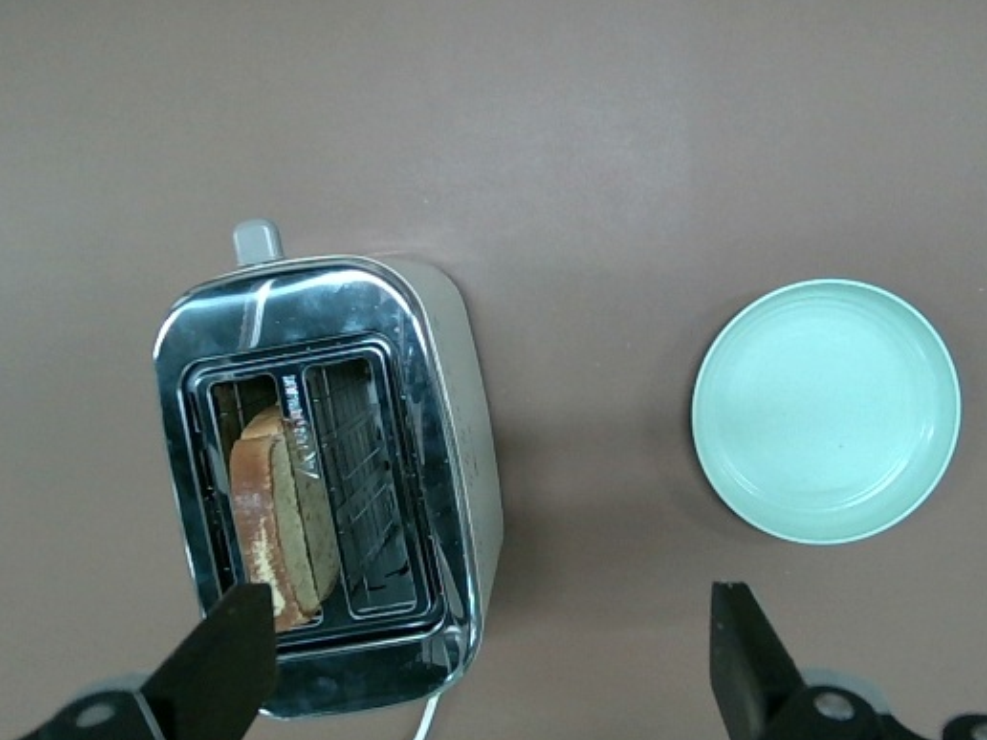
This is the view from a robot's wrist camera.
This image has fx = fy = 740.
(1) Relative to the toaster, is the gripper on the right or the left in this photo?
Solution: right
(2) As seen in the picture, which way should the gripper move horizontally to make room between itself and the slice?
Solution: right
(3) Should the toaster go down or up in the frame in order to reach the slice?
Solution: down
